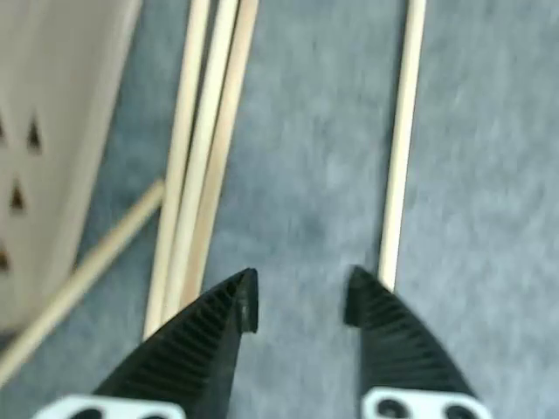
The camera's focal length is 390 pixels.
The range from the camera to point <189, 279> is 144mm.
The distance between the lens and point <451, 223> is 152mm.
The estimated depth of point <391, 188> from the camera is 149mm.
